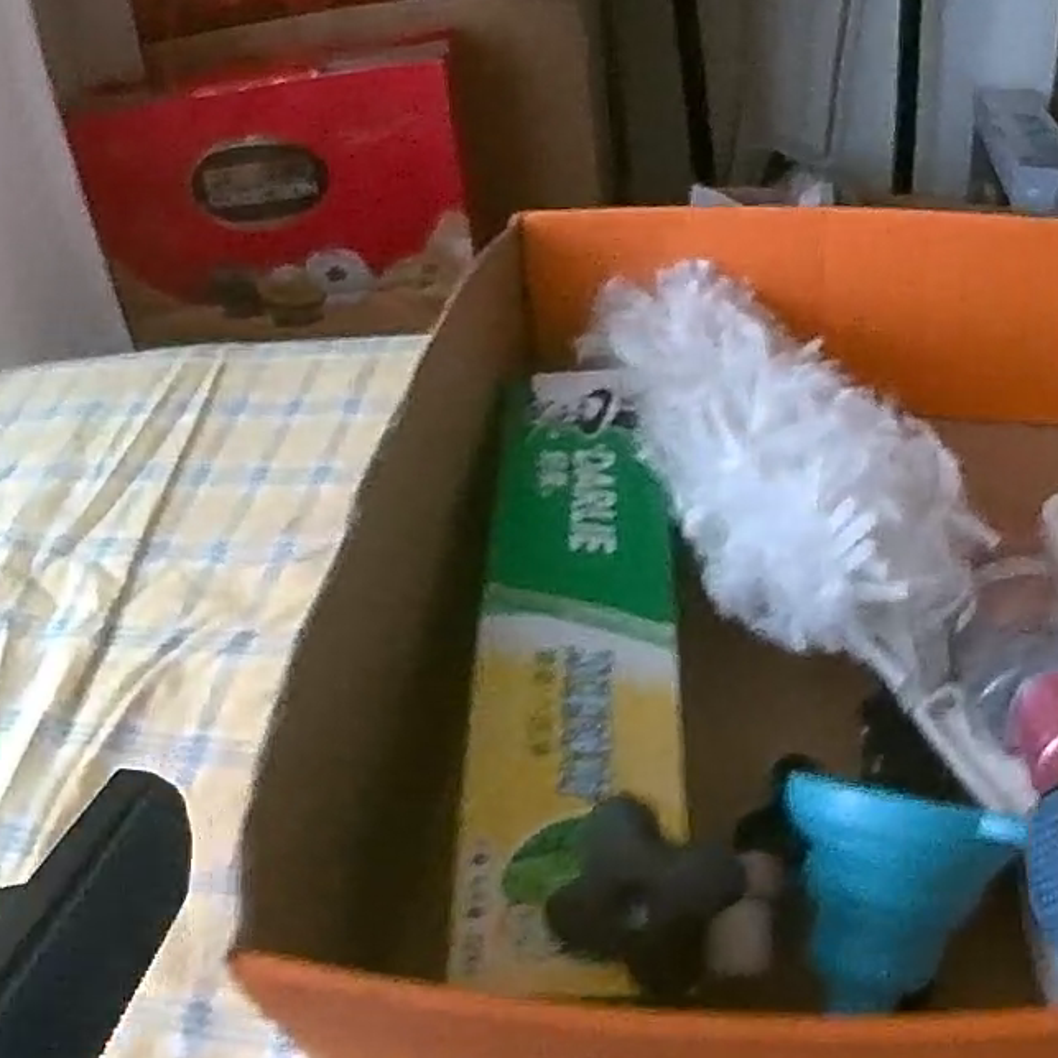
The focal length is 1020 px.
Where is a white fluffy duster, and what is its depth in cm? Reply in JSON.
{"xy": [830, 524], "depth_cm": 25.9}
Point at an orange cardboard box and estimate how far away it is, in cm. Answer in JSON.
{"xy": [1040, 346], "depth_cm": 37.8}
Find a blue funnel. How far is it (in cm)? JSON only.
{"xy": [894, 872], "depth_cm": 19.9}
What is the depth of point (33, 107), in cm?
57.0
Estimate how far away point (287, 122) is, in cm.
68.9
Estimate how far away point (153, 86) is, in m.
0.704
